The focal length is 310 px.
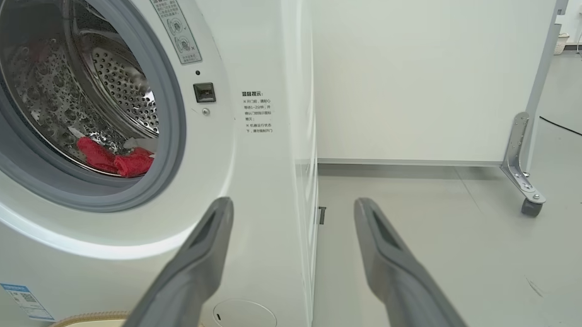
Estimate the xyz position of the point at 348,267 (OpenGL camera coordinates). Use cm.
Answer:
(12.4, -22.6, -66.6)

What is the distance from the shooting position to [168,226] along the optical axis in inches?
16.42

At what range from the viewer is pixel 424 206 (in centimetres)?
84.0

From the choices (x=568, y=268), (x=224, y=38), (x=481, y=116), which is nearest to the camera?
(x=224, y=38)

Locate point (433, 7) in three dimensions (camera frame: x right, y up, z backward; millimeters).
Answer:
(324, 357, -722)

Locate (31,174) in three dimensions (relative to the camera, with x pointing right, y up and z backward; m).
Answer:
(-0.353, -0.015, -0.399)

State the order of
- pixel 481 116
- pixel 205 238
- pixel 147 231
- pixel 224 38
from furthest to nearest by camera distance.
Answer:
1. pixel 481 116
2. pixel 147 231
3. pixel 224 38
4. pixel 205 238

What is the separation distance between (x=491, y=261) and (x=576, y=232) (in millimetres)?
252

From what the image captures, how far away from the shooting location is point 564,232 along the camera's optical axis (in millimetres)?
727

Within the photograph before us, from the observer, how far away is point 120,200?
15.72 inches

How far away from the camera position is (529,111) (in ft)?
2.671

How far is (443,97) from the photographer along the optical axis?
0.824 m

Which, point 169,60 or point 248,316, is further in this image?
point 248,316

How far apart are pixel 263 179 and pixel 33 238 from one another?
0.373m

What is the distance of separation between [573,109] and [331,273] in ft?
4.611

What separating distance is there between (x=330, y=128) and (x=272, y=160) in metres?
0.595

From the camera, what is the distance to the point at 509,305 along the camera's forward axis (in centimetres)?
57.2

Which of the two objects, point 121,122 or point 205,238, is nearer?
point 205,238

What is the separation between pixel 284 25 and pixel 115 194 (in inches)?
12.09

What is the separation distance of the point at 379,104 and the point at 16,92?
0.769m

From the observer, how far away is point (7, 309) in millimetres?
615

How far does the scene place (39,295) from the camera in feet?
1.658

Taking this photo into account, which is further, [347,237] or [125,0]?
[347,237]
